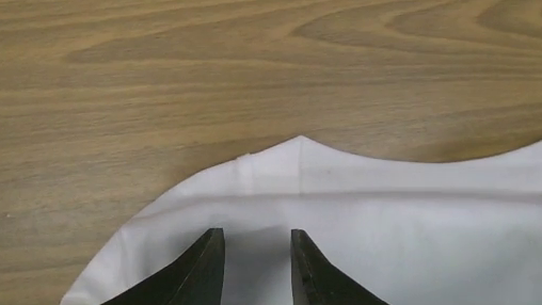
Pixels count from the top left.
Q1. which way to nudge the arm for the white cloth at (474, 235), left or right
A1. The white cloth? right.

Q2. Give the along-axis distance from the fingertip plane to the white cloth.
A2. Looks like 0.9 inches.

